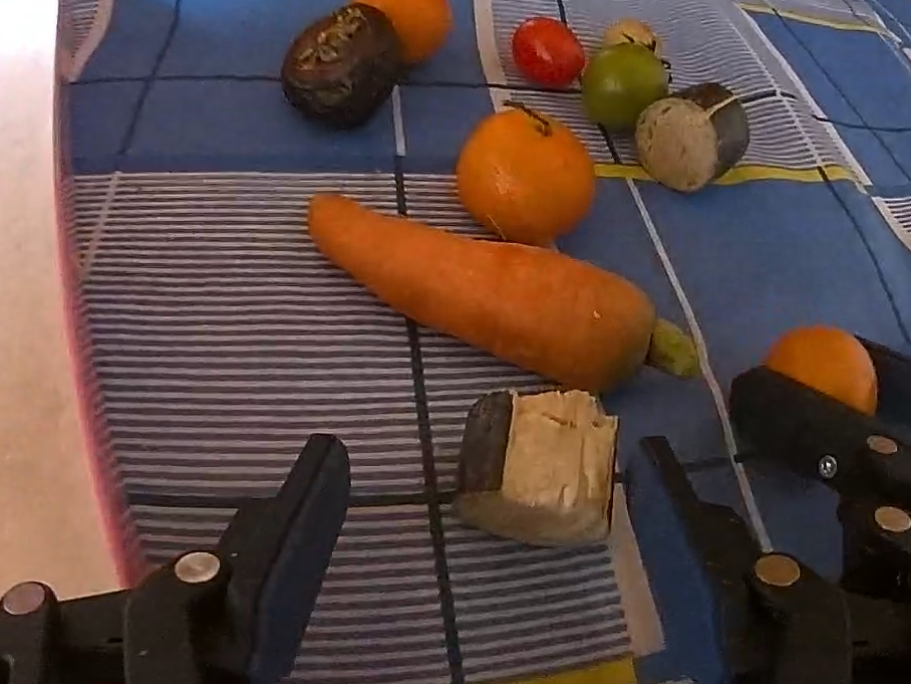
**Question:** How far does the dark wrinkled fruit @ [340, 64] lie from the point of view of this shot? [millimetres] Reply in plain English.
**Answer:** The dark wrinkled fruit @ [340, 64] is at a depth of 182 millimetres.

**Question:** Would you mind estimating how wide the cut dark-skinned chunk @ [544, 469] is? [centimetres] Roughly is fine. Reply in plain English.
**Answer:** A grasp on the cut dark-skinned chunk @ [544, 469] requires a jaw opening of about 3 centimetres.

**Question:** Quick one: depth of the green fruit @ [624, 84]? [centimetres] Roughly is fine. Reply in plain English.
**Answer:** The green fruit @ [624, 84] is at a depth of 21 centimetres.

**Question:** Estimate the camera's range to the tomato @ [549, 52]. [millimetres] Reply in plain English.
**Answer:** From the viewpoint of this photo, the tomato @ [549, 52] is 221 millimetres away.

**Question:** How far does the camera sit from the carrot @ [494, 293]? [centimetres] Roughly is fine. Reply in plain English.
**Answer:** The carrot @ [494, 293] is at a depth of 14 centimetres.

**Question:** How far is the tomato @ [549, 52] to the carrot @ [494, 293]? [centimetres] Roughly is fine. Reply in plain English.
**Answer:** Taking depth into account, the tomato @ [549, 52] and the carrot @ [494, 293] are 12 centimetres apart.

